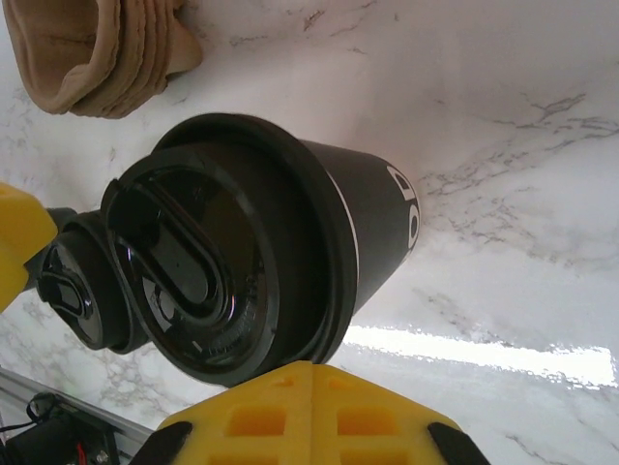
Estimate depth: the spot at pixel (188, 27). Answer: About 10.2 inches.
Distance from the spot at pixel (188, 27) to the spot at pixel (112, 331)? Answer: The distance is about 8.0 inches.
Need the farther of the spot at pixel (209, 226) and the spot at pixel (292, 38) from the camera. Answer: My answer is the spot at pixel (292, 38).
